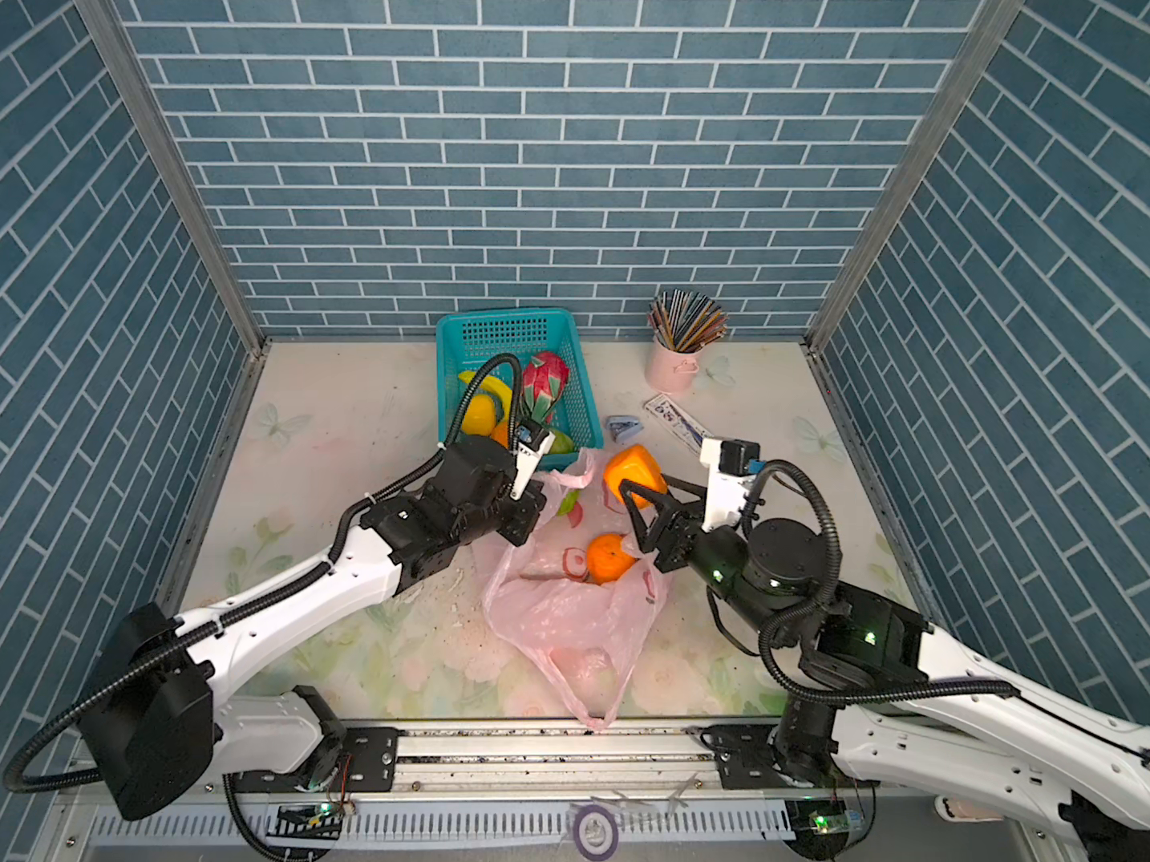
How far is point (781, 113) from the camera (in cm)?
91.6
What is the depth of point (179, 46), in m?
0.831
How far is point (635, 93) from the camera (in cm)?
88.5
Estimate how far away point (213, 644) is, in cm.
43.3
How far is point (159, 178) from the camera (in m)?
0.948
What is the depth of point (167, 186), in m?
0.963
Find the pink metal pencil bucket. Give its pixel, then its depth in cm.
(670, 370), 109.1 cm
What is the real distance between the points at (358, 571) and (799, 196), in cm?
94.7
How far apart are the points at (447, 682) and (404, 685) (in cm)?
5.9
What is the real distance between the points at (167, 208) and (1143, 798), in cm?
129.9
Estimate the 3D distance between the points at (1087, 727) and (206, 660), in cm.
65.7
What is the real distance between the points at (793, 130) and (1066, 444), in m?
0.569
